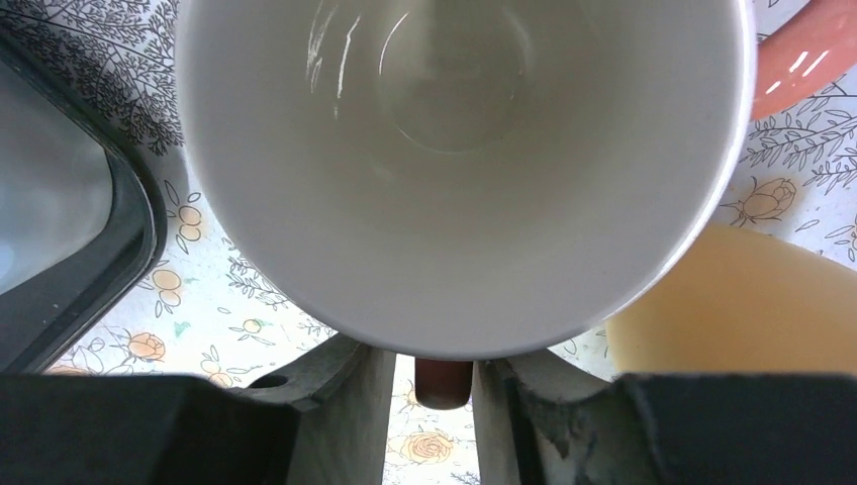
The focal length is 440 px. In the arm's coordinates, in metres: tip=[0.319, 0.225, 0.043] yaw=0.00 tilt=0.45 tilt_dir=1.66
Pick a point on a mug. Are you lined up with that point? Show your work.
Mug: at (465, 156)
Where the gripper would land: (430, 301)
Error right in the picture ≈ 0.011 m
Error up in the picture ≈ 0.043 m
Picture right, in the arm's axes = (cos(yaw), sin(yaw)) = (cos(0.00), sin(0.00)) = (1.000, 0.000)
Picture up, in the arm's axes = (-sin(yaw), cos(yaw)) = (0.000, 1.000)
Move = error right × picture right + error up × picture up = 0.011 × (1.000, 0.000) + 0.043 × (0.000, 1.000) = (0.011, 0.043) m
Target = tip + move = (0.319, 0.225) + (0.011, 0.043) = (0.330, 0.268) m
Distance to move = √(0.011² + 0.043²) = 0.044 m
Lined up (within 0.02 m)? 0.044 ≥ 0.02, so no
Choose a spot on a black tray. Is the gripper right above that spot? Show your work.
Black tray: at (52, 308)
Where the gripper would land: (430, 301)
Error right in the picture ≈ -0.183 m
Error up in the picture ≈ -0.031 m
Picture right, in the arm's axes = (cos(yaw), sin(yaw)) = (cos(0.00), sin(0.00)) = (1.000, 0.000)
Picture up, in the arm's axes = (-sin(yaw), cos(yaw)) = (0.000, 1.000)
Move = error right × picture right + error up × picture up = -0.183 × (1.000, 0.000) + (-0.031) × (0.000, 1.000) = (-0.183, -0.031) m
Target = tip + move = (0.319, 0.225) + (-0.183, -0.031) = (0.136, 0.194) m
Distance to move = √((-0.183)² + (-0.031)²) = 0.186 m
Lined up (within 0.02 m)? 0.186 ≥ 0.02, so no
